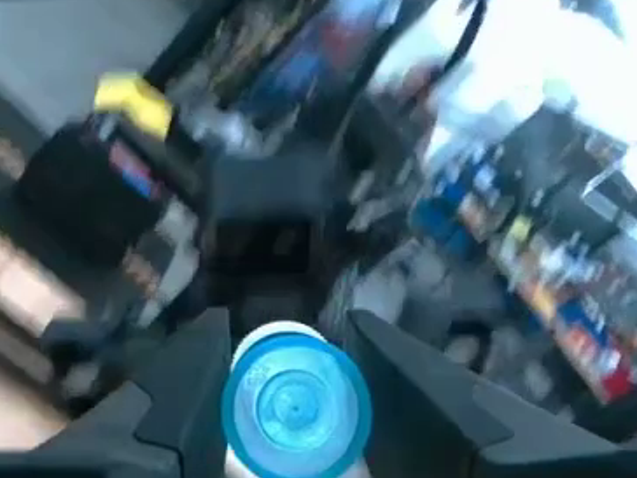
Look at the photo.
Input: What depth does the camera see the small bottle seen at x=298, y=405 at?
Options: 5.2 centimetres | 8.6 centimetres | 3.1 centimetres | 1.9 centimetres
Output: 8.6 centimetres
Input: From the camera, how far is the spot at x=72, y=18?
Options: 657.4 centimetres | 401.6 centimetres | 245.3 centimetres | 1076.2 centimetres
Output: 401.6 centimetres
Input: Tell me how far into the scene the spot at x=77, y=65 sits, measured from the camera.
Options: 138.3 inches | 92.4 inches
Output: 138.3 inches
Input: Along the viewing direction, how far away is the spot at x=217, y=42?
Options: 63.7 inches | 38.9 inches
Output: 38.9 inches
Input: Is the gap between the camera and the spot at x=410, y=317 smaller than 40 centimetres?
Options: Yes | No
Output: Yes
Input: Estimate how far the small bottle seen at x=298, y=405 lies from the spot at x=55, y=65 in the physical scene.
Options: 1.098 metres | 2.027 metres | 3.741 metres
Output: 3.741 metres
